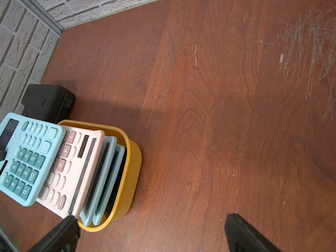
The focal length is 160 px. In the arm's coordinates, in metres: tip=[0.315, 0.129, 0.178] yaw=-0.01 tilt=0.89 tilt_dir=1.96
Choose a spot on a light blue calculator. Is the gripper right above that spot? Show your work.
Light blue calculator: at (23, 160)
Going straight down, the gripper lands at: (201, 206)
Offset right in the picture: about -0.264 m
Offset up in the picture: about 0.063 m
Picture right, in the arm's axes = (cos(yaw), sin(yaw)) = (cos(-0.01), sin(-0.01)) = (1.000, -0.010)
Picture up, in the arm's axes = (-sin(yaw), cos(yaw)) = (0.010, 1.000)
Move = offset right * picture right + offset up * picture up = -0.264 * (1.000, -0.010) + 0.063 * (0.010, 1.000) = (-0.263, 0.066) m
Target = tip + move = (0.315, 0.129) + (-0.263, 0.066) = (0.052, 0.195) m
Length of the move = sqrt((-0.263)^2 + 0.066^2) = 0.271 m
Lined up (within 0.02 m)? 0.271 >= 0.02, so no
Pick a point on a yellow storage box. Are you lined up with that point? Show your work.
Yellow storage box: at (131, 172)
Going straight down, the gripper lands at: (201, 206)
Offset right in the picture: about -0.102 m
Offset up in the picture: about 0.048 m
Picture right, in the arm's axes = (cos(yaw), sin(yaw)) = (cos(-0.01), sin(-0.01)) = (1.000, -0.010)
Picture up, in the arm's axes = (-sin(yaw), cos(yaw)) = (0.010, 1.000)
Move = offset right * picture right + offset up * picture up = -0.102 * (1.000, -0.010) + 0.048 * (0.010, 1.000) = (-0.102, 0.049) m
Target = tip + move = (0.315, 0.129) + (-0.102, 0.049) = (0.213, 0.178) m
Length of the move = sqrt((-0.102)^2 + 0.049^2) = 0.113 m
Lined up (within 0.02 m)? 0.113 >= 0.02, so no
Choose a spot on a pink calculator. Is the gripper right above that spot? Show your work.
Pink calculator: at (73, 172)
Going straight down, the gripper lands at: (201, 206)
Offset right in the picture: about -0.158 m
Offset up in the picture: about 0.042 m
Picture right, in the arm's axes = (cos(yaw), sin(yaw)) = (cos(-0.01), sin(-0.01)) = (1.000, -0.010)
Picture up, in the arm's axes = (-sin(yaw), cos(yaw)) = (0.010, 1.000)
Move = offset right * picture right + offset up * picture up = -0.158 * (1.000, -0.010) + 0.042 * (0.010, 1.000) = (-0.158, 0.044) m
Target = tip + move = (0.315, 0.129) + (-0.158, 0.044) = (0.157, 0.173) m
Length of the move = sqrt((-0.158)^2 + 0.044^2) = 0.164 m
Lined up (within 0.02 m)? 0.164 >= 0.02, so no
